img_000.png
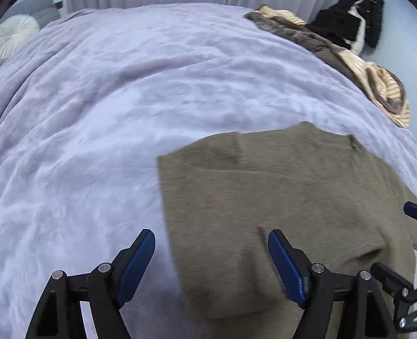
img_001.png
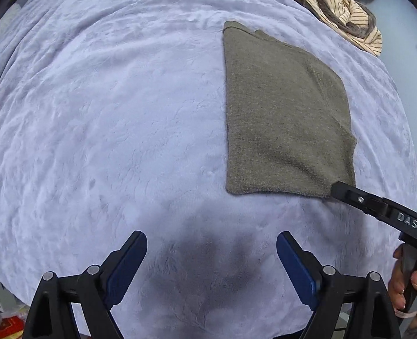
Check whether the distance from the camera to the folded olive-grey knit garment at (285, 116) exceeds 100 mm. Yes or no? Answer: Yes
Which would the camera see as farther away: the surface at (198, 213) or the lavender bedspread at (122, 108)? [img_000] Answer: The lavender bedspread at (122, 108)
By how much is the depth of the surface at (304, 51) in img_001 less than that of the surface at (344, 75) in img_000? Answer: 128 mm
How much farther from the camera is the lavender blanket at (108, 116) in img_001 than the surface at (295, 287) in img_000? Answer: 157 mm
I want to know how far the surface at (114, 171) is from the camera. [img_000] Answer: Roughly 186 mm
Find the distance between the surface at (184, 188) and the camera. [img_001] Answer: Roughly 208 mm
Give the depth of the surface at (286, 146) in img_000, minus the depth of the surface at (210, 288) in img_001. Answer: 35 mm
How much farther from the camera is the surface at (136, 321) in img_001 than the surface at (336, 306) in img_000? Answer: 44 mm
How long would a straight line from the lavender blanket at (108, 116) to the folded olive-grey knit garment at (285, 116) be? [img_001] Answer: Roughly 249 mm
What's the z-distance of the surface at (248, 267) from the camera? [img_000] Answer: Roughly 148 mm
